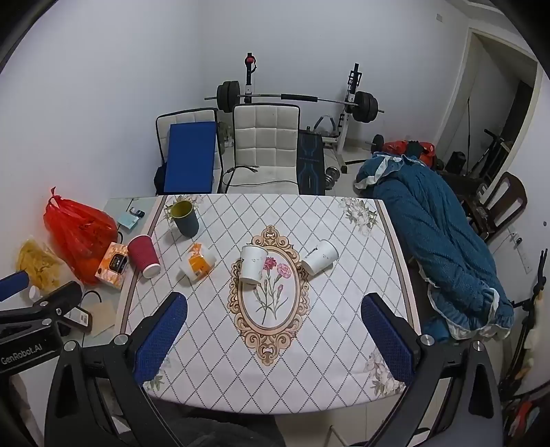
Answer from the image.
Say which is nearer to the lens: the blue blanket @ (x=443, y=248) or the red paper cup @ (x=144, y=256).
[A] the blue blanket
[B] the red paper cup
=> B
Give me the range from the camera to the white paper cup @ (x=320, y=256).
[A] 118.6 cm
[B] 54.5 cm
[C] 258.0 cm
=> B
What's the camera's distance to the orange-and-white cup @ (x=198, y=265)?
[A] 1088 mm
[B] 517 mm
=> B
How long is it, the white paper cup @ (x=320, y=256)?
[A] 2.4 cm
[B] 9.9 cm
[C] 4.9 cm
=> B
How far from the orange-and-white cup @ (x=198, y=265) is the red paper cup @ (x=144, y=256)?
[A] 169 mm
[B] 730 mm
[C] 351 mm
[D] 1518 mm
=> A
